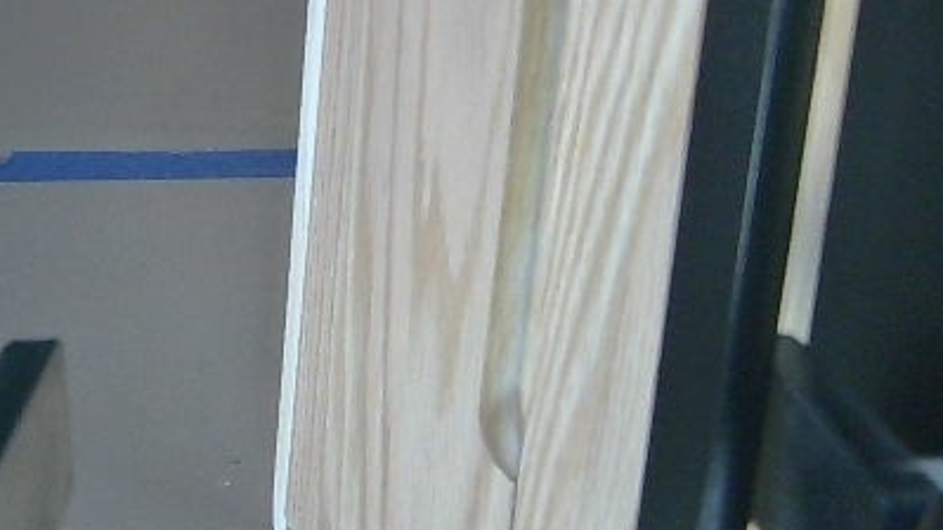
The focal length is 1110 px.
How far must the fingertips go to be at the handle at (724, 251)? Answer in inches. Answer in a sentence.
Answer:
Measured at the fingertips, my distance to the handle at (724, 251) is 2.1 in.
